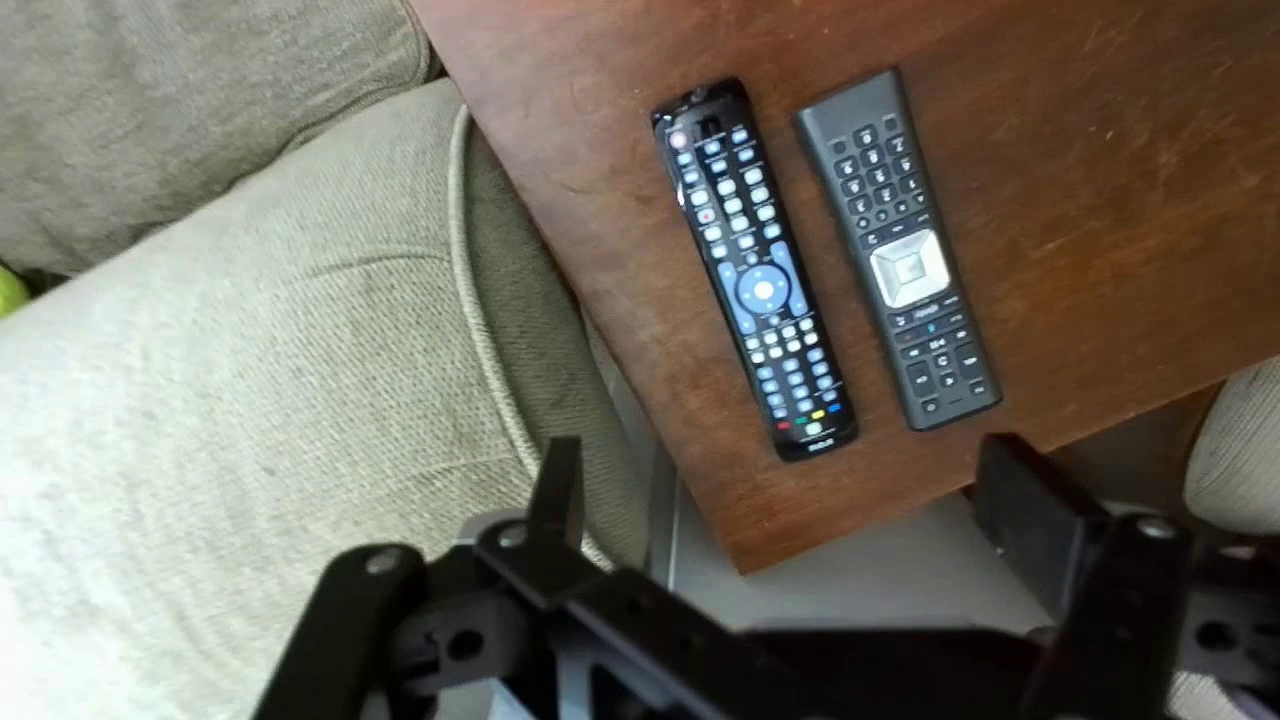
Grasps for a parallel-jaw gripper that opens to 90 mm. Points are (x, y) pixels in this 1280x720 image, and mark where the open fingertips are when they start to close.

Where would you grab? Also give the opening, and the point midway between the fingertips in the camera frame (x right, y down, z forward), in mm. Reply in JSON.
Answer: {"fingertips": [[699, 303], [821, 258]], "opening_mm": 70, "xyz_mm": [63, -46, 402]}

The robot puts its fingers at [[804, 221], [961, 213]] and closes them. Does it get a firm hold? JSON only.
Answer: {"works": true}

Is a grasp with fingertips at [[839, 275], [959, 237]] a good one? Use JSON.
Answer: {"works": true}

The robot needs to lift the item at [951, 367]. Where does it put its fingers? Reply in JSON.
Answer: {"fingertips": [[838, 286], [963, 235]]}

